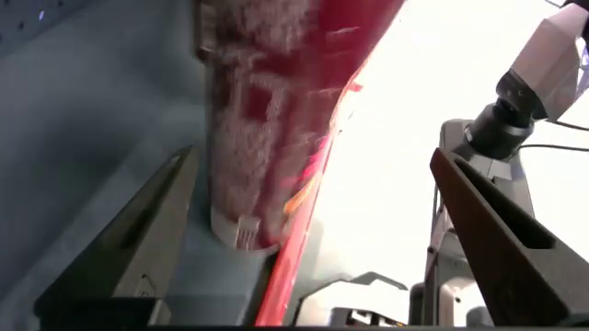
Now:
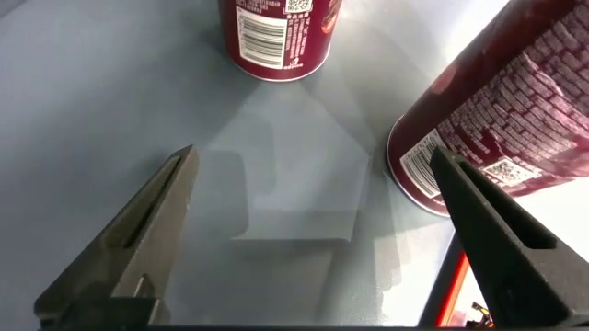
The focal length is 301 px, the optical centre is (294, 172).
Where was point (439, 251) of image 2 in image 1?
[255, 264]
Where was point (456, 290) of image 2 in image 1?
[268, 288]
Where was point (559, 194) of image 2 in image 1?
[339, 209]
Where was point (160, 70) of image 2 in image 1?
[25, 167]
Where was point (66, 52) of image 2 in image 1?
out of view
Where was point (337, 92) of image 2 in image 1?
hidden
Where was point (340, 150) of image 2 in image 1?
hidden
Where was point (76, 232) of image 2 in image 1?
out of view
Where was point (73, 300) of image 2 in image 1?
on the gripper
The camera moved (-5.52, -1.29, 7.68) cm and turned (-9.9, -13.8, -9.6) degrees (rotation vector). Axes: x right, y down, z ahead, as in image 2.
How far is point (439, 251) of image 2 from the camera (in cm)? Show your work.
In image 1: (255, 264)
Lens distortion: small
With the camera's turn undone = (255, 264) rotated by (9.9, 13.8, 9.6) degrees = (318, 208)
Shift in x = 318 - 439 = -121 px
Pixels from centre = 318 - 294 = 24 px
Depth = (focal length * move right - pixels from centre * move ahead) / shift = (301 * (-5.52) - 24 * 7.68) / (-121) = (-1661.52 - 184.32) / (-121) = -1845.84 / (-121) = 15.3 cm
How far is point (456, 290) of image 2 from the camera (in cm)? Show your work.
In image 1: (268, 288)
Lens distortion: small
With the camera's turn undone = (268, 288) rotated by (9.9, 13.8, 9.6) degrees = (326, 232)
Shift in x = 326 - 456 = -130 px
Pixels from centre = 326 - 294 = 32 px
Depth = (focal length * move right - pixels from centre * move ahead) / shift = (301 * (-5.52) - 32 * 7.68) / (-130) = (-1661.52 - 245.76) / (-130) = -1907.28 / (-130) = 14.7 cm
